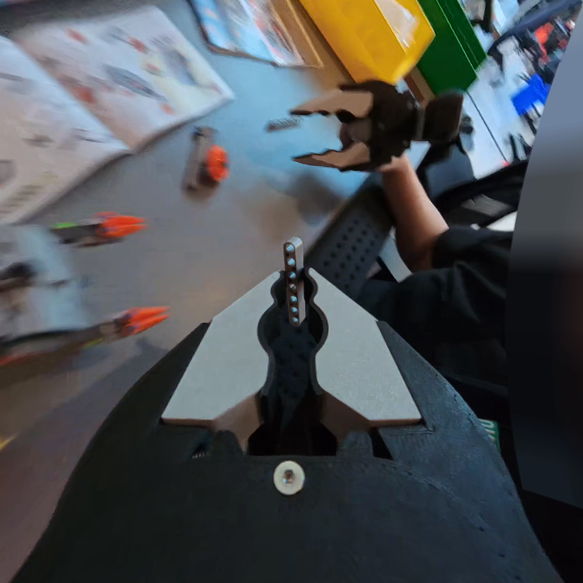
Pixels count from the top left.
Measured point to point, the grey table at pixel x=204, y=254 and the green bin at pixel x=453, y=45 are 89.6 centimeters apart.
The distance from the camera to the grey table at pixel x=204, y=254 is 30.4 centimeters.
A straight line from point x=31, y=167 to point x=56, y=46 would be 13.6 centimeters long.
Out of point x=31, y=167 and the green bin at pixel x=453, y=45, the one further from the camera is the green bin at pixel x=453, y=45.
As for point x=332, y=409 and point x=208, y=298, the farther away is point x=208, y=298.
